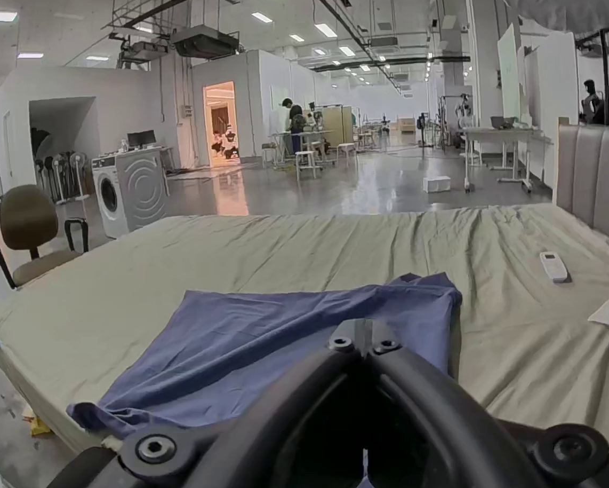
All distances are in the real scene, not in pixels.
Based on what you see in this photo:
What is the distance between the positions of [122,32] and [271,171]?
16.029ft

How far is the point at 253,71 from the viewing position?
22.133ft

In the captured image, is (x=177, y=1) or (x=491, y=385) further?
(x=177, y=1)

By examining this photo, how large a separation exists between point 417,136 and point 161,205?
6030mm

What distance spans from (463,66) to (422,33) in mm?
1532

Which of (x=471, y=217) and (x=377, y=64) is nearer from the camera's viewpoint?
(x=471, y=217)

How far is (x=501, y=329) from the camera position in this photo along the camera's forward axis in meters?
0.469

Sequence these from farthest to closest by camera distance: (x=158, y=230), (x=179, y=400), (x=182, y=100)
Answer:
(x=182, y=100) → (x=158, y=230) → (x=179, y=400)

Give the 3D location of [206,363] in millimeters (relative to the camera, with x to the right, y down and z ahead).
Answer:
(-176, 211, 499)

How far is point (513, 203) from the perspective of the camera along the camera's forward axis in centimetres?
248.0

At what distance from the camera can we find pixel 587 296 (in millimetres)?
451

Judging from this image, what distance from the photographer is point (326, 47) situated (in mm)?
7071

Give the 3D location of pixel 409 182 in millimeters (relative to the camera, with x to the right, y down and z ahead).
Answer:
(1448, -843, 3955)

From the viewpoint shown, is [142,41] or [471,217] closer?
[471,217]

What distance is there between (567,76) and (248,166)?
21.593 feet

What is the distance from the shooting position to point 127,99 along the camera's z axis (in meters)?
6.396

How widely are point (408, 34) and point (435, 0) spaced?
1.269m

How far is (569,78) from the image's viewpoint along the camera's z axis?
1679mm

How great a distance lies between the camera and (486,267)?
0.677m

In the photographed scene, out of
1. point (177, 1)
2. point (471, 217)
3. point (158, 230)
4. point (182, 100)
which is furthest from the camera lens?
point (182, 100)

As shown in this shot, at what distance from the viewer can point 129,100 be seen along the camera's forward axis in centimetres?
648.7

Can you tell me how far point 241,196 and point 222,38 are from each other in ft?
15.531

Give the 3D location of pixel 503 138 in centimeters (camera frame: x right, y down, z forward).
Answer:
(224.8, -116.0, 277.5)
